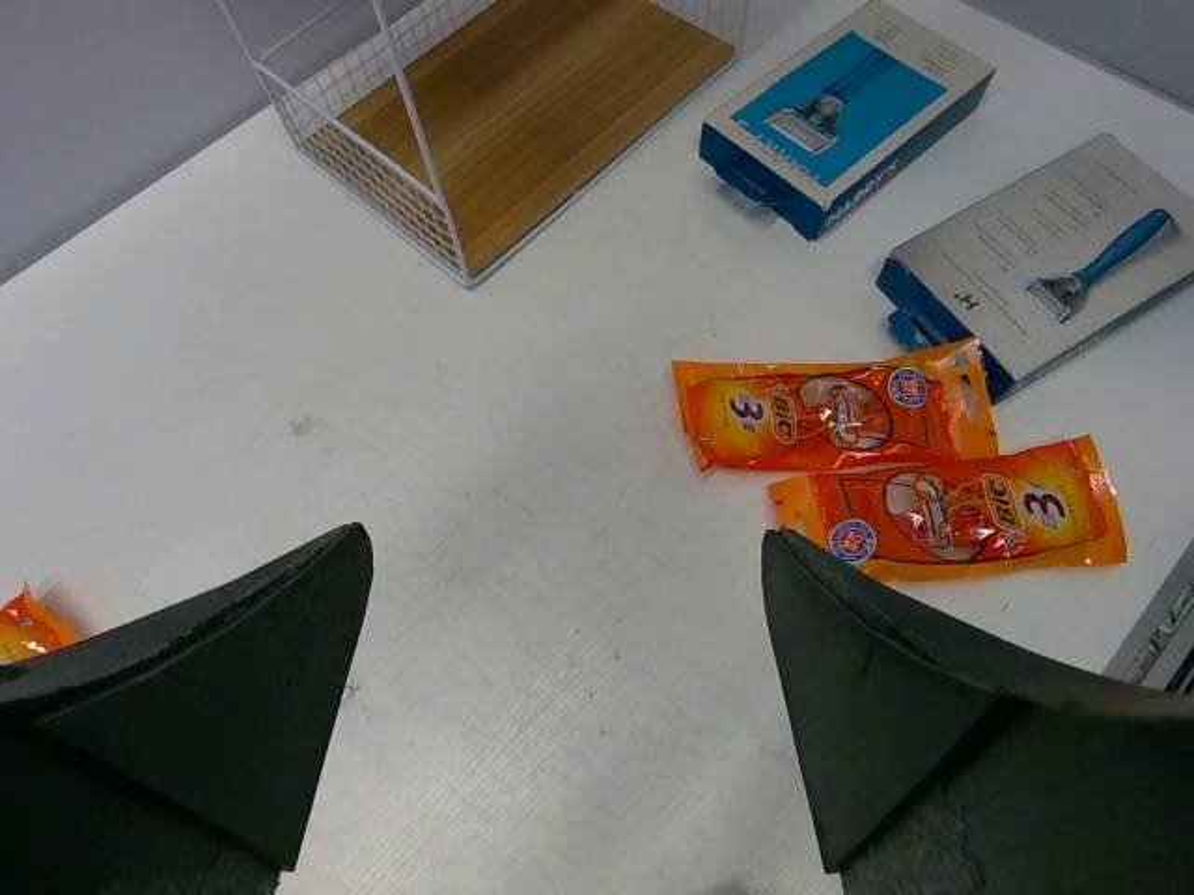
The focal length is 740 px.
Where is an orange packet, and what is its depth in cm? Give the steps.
Location: (803, 418)
Edge pixels: (683, 421), (988, 398)
Size in pixels = sqrt((988 - 683)**2 + (421 - 398)**2) = 306 px
Actual size ~ 18.0 cm
Distance from the camera = focal length * actual size / size in pixels = 740 * 18.0 / 306 = 43.5 cm
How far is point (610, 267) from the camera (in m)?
0.507
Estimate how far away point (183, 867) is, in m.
0.082
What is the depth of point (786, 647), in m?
0.132
